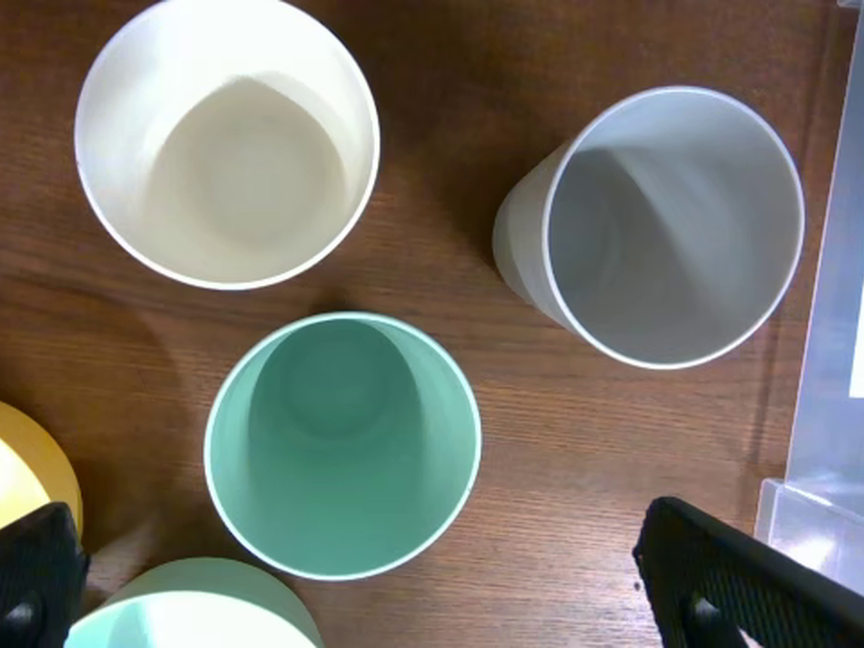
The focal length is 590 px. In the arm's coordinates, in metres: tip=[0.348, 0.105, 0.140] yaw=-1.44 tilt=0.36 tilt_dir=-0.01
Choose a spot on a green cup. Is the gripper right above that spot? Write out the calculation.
Green cup: at (342, 432)
Spot straight below the gripper: (345, 373)
Error right in the picture ≈ -0.001 m
Error up in the picture ≈ -0.026 m
Picture right, in the arm's axes = (cos(yaw), sin(yaw)) = (cos(-1.44), sin(-1.44)) = (0.130, -0.991)
Picture up, in the arm's axes = (-sin(yaw), cos(yaw)) = (0.991, 0.130)
Move = error right × picture right + error up × picture up = -0.001 × (0.130, -0.991) + (-0.026) × (0.991, 0.130) = (-0.026, -0.002) m
Target = tip + move = (0.348, 0.105) + (-0.026, -0.002) = (0.322, 0.103) m
Distance to move = √((-0.026)² + (-0.002)²) = 0.026 m
Lined up (within 0.02 m)? 0.026 ≥ 0.02, so no
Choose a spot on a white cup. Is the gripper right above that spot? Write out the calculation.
White cup: at (227, 141)
Spot straight below the gripper: (345, 373)
Error right in the picture ≈ -0.046 m
Error up in the picture ≈ 0.092 m
Picture right, in the arm's axes = (cos(yaw), sin(yaw)) = (cos(-1.44), sin(-1.44)) = (0.130, -0.991)
Picture up, in the arm's axes = (-sin(yaw), cos(yaw)) = (0.991, 0.130)
Move = error right × picture right + error up × picture up = -0.046 × (0.130, -0.991) + 0.092 × (0.991, 0.130) = (0.085, 0.058) m
Target = tip + move = (0.348, 0.105) + (0.085, 0.058) = (0.433, 0.163) m
Distance to move = √(0.085² + 0.058²) = 0.103 m
Lined up (within 0.02 m)? 0.103 ≥ 0.02, so no
